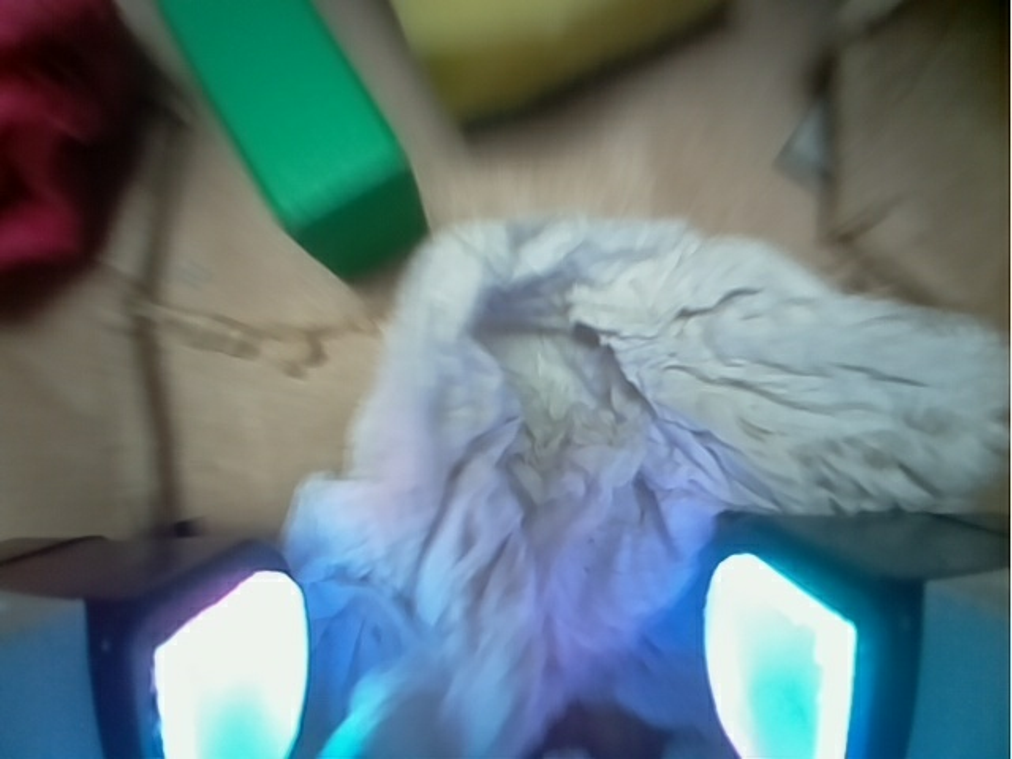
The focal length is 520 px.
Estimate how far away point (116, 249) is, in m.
0.080
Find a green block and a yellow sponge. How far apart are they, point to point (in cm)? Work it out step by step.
Green block: at (318, 146), depth ~ 5.2 cm
Yellow sponge: at (497, 56), depth ~ 6.0 cm
Offset across the image ~ 2.4 cm
Depth offset = 6.0 - 5.2 = 0.8 cm
Total distance = sqrt(offset across the image**2 + depth offset**2) = sqrt(2.4**2 + 0.8**2) = 2.5 cm
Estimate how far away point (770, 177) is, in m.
0.075
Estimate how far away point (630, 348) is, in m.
0.071
